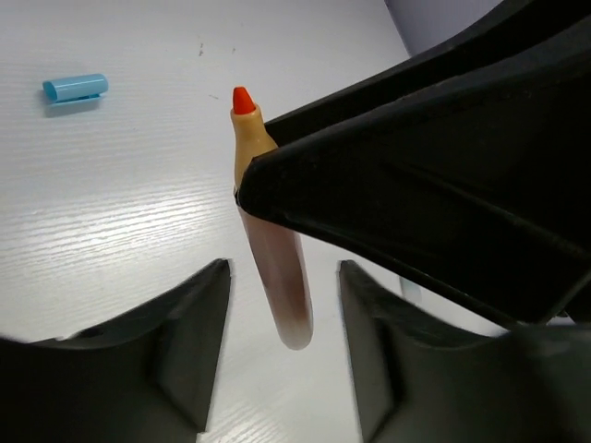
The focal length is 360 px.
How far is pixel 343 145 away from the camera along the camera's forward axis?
8.0cm

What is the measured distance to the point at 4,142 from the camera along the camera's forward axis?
240 mm

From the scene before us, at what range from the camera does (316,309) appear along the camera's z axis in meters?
0.351

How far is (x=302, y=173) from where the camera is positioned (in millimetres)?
84

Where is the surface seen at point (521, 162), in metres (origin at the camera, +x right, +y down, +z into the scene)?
(0.046, -0.013, 0.073)

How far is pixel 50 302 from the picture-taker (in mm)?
227

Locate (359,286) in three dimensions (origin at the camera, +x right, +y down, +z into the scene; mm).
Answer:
(19, 18, 109)

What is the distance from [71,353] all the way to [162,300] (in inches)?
2.08

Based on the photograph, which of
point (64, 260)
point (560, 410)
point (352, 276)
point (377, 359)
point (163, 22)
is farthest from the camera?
point (163, 22)

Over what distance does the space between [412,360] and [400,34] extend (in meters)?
0.757

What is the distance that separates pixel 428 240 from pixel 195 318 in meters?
0.066

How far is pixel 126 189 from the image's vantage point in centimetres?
27.9

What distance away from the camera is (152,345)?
72 mm

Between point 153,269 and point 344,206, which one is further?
point 153,269

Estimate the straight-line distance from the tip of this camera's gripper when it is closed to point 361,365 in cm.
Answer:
6.1

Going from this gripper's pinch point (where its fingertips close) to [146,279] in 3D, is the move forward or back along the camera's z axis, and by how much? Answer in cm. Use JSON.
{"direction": "forward", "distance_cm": 11.7}

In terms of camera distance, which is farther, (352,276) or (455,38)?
(352,276)

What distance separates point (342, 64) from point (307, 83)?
0.324 feet

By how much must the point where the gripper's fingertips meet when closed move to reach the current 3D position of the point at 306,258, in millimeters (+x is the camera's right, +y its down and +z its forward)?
(14, 16, 215)

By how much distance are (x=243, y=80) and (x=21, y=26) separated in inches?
7.54

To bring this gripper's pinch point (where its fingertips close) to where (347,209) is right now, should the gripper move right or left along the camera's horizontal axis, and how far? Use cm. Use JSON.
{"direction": "right", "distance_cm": 1.8}

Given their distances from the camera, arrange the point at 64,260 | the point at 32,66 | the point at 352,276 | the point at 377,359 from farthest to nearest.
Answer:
the point at 32,66 → the point at 64,260 → the point at 352,276 → the point at 377,359

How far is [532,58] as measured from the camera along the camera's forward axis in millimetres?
68

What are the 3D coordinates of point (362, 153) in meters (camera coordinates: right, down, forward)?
(0.014, -0.016, 0.080)

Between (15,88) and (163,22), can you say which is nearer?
(15,88)

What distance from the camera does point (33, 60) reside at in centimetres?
26.7

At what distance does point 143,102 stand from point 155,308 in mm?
271
